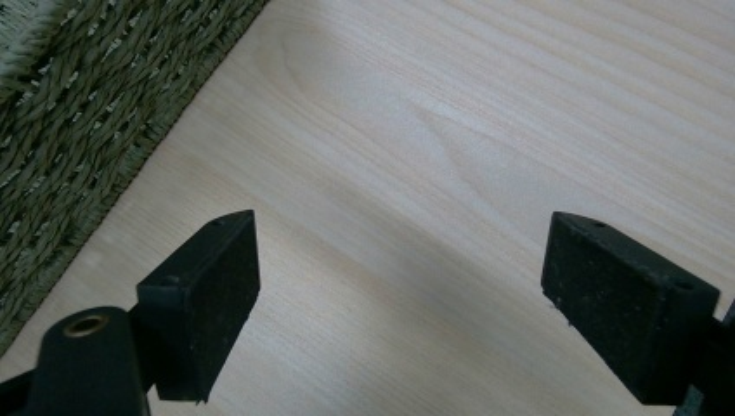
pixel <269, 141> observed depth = 0.17 metres
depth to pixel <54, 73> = 0.11 metres
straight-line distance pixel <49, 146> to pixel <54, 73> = 0.03 metres
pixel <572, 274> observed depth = 0.09 metres
